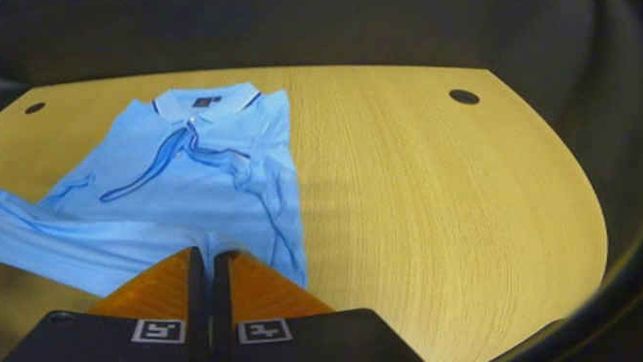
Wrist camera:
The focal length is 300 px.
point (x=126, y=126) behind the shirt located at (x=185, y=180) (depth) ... 5.8 centimetres
